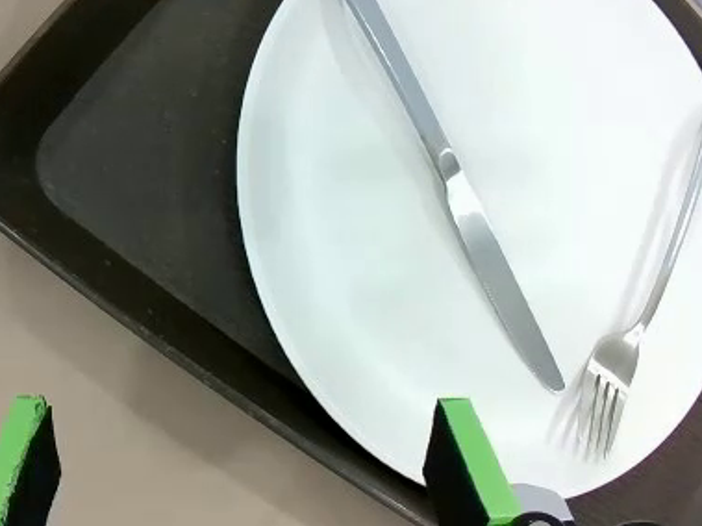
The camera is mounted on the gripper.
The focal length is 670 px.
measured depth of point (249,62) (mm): 254
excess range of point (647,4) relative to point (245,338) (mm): 58
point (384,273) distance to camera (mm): 251
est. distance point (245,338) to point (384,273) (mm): 57
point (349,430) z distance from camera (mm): 231
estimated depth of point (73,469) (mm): 223
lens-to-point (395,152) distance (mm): 258
